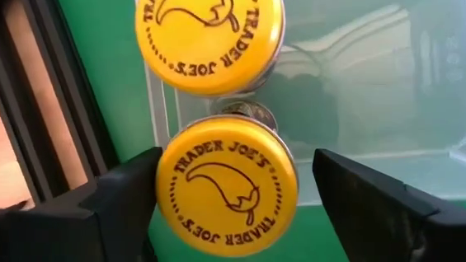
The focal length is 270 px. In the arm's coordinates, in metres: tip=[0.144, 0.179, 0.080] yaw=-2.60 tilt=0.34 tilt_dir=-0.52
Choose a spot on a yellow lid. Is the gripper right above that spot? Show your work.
Yellow lid: at (226, 180)
Where the gripper would land: (234, 162)
Gap right in the picture ≈ 0.000 m
Gap up in the picture ≈ 0.000 m
Picture right, in the arm's axes = (cos(yaw), sin(yaw)) = (cos(-2.60), sin(-2.60)) = (-0.857, -0.516)
Picture up, in the arm's axes = (-sin(yaw), cos(yaw)) = (0.516, -0.857)
Move = gap right · picture right + gap up · picture up = 0.000 · (-0.857, -0.516) + 0.000 · (0.516, -0.857) = (0.000, 0.000) m
Target = tip + move = (0.144, 0.179) + (0.000, 0.000) = (0.144, 0.179) m
Distance to move = √(0.000² + 0.000²) = 0.000 m
Lined up (within 0.02 m)? 0.000 < 0.02, so yes
